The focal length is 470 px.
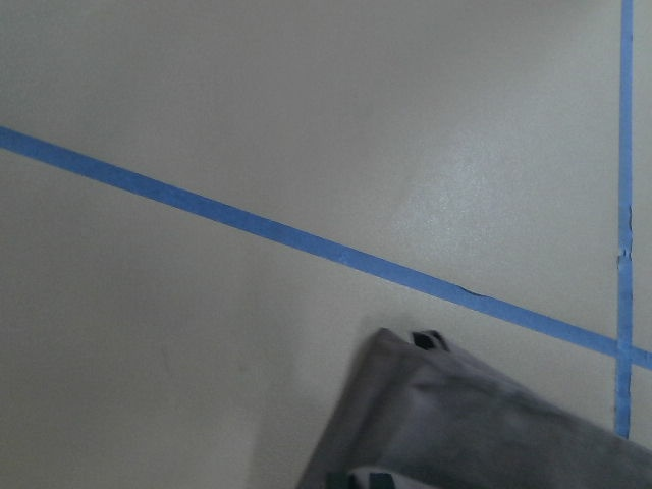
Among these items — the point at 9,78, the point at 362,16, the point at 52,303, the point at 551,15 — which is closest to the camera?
the point at 52,303

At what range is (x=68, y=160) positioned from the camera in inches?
8.83

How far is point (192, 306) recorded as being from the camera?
217 millimetres

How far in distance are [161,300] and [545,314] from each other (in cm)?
19.9

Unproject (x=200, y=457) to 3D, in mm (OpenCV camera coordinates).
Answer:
(-53, 88, 198)

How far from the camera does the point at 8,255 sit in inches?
8.09

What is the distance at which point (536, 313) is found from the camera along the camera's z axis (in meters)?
0.26

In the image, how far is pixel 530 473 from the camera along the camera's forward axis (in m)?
0.23

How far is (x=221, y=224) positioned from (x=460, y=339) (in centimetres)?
13.4

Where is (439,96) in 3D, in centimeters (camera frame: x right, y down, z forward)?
(6.9, -9.2, 28.8)

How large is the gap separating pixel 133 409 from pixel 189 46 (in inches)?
7.39

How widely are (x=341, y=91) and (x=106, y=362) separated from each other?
187mm

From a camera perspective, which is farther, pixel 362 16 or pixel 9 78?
pixel 362 16

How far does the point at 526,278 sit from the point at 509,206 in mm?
43

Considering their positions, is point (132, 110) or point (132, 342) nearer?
point (132, 342)

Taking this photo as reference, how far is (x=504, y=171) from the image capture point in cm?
28.2

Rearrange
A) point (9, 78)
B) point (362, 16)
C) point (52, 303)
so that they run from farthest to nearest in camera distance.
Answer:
point (362, 16) → point (9, 78) → point (52, 303)

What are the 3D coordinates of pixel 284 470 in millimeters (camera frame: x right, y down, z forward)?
(-18, 96, 205)

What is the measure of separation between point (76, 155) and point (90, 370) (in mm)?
101

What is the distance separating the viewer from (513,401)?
0.23 m

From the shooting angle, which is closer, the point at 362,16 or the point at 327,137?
the point at 327,137

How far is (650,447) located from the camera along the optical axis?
0.25 meters

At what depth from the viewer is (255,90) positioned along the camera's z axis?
260 mm
